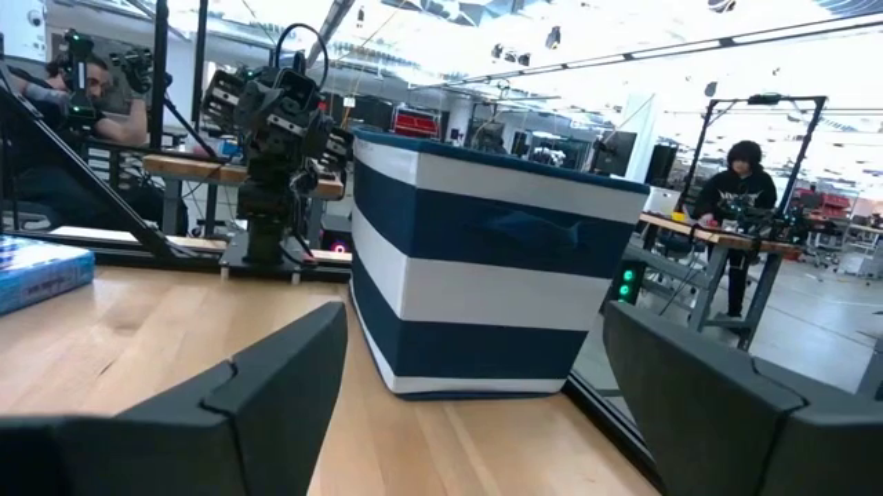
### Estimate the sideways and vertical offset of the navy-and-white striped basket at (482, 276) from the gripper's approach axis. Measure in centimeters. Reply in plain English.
Aligning the claw with the navy-and-white striped basket at (482, 276) in gripper coordinates takes 2.9 centimeters to the right and 12.4 centimeters down.

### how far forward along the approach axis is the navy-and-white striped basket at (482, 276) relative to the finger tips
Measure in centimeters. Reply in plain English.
The approach depth from the fingertips to the navy-and-white striped basket at (482, 276) is about 29.8 centimeters.

